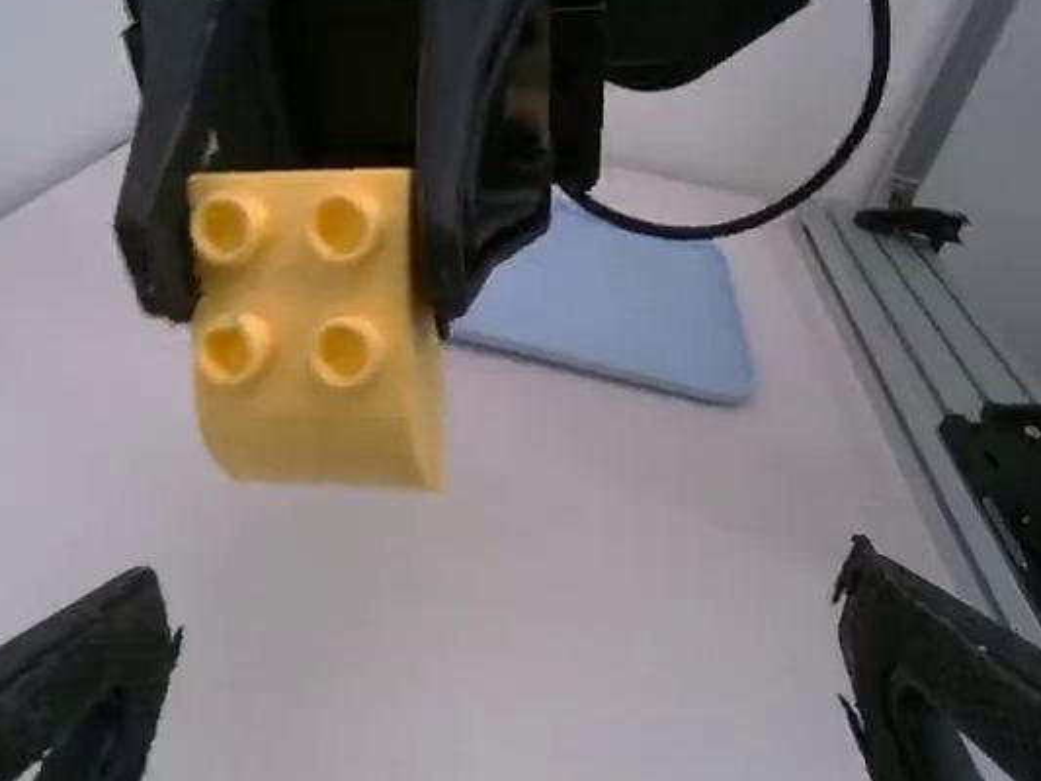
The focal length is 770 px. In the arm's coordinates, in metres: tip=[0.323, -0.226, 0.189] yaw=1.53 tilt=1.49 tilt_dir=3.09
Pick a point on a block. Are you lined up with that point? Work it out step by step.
Block: at (323, 327)
Spot straight below the gripper: below the picture
Error right in the picture: about -0.027 m
Error up in the picture: about 0.019 m
Picture right, in the arm's axes = (cos(yaw), sin(yaw)) = (cos(1.53), sin(1.53)) = (0.041, 0.999)
Picture up, in the arm's axes = (-sin(yaw), cos(yaw)) = (-0.999, 0.041)
Move = error right * picture right + error up * picture up = -0.027 * (0.041, 0.999) + 0.019 * (-0.999, 0.041) = (-0.020, -0.026) m
New position = tip + move = (0.323, -0.226) + (-0.020, -0.026) = (0.303, -0.252) m
Distance to move = sqrt((-0.020)^2 + (-0.026)^2) = 0.033 m
Lined up (within 0.02 m)? 0.033 >= 0.02, so no
